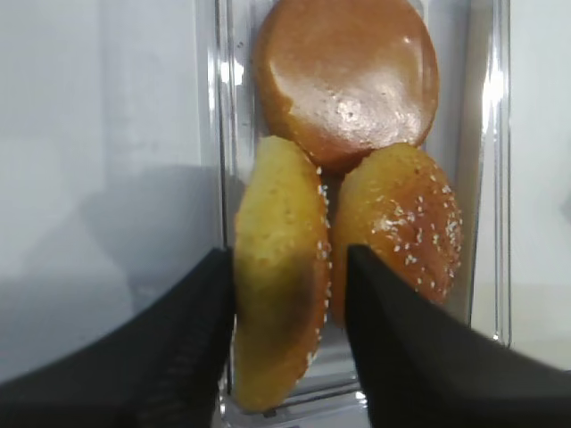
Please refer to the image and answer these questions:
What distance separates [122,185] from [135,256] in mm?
31

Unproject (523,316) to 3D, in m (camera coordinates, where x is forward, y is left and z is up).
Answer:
(0.267, -0.143, -0.074)

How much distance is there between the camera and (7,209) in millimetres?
177

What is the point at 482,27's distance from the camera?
0.805ft

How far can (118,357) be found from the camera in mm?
66

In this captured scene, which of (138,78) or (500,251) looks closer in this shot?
(138,78)

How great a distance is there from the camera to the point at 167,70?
193 millimetres

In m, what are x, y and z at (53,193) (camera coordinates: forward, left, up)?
(0.182, 0.097, 0.000)

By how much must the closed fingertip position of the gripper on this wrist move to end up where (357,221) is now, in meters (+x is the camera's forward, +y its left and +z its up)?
(0.037, -0.024, 0.018)

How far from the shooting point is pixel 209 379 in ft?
0.30

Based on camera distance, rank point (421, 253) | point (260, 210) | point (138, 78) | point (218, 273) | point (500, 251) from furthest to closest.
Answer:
1. point (500, 251)
2. point (138, 78)
3. point (421, 253)
4. point (260, 210)
5. point (218, 273)

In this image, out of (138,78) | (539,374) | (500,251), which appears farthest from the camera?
(500,251)

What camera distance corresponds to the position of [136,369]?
62mm

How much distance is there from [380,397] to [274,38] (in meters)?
0.15

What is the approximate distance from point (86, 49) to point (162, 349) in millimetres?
156

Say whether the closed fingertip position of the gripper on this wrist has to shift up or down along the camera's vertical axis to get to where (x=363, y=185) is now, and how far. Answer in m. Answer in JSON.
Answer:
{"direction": "up", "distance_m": 0.031}

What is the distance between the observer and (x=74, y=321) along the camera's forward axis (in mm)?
187

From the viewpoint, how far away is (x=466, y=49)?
0.24m

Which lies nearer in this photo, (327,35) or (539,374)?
(539,374)

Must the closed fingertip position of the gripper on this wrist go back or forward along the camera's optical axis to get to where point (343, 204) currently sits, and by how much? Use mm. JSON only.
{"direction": "forward", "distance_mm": 42}

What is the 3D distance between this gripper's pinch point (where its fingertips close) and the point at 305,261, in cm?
1.0

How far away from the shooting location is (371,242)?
0.513 ft

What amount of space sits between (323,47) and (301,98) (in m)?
0.03

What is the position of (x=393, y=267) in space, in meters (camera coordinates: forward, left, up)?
(0.158, -0.039, -0.027)

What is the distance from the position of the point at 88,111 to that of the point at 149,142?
2.7cm

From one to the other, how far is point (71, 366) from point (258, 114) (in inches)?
6.20
